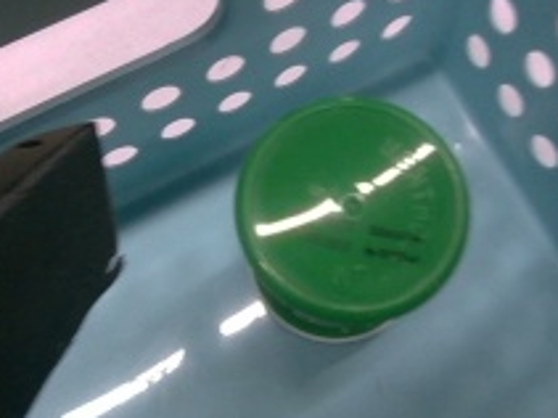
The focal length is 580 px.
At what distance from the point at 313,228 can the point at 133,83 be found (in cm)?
4.7

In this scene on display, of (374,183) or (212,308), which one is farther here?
(212,308)

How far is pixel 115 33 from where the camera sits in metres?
0.099

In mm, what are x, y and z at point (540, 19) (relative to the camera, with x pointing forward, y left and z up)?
(114, -54, 39)

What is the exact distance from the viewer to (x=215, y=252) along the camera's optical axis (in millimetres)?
150

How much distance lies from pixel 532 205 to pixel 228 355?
88 mm

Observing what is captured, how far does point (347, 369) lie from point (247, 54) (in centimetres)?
7.8

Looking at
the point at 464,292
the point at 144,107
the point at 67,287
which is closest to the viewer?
the point at 67,287

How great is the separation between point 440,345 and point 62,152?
103 millimetres

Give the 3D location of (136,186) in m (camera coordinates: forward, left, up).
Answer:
(0.152, 0.036, 0.006)

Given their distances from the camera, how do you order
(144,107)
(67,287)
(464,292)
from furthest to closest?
1. (464,292)
2. (144,107)
3. (67,287)

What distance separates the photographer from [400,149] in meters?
0.099

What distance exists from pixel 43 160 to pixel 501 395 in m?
0.118

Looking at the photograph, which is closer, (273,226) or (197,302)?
(273,226)

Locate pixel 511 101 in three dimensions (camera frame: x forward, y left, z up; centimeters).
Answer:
(13.5, -5.7, 2.6)

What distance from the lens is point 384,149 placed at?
0.099 m

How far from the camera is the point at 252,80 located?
133 mm

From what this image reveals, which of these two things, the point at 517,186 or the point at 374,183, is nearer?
the point at 374,183

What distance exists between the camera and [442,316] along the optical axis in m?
0.144

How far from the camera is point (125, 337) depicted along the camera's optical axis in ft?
0.481

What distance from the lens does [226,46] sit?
0.383 ft

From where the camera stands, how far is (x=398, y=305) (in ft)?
0.300

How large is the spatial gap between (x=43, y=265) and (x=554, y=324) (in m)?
0.123
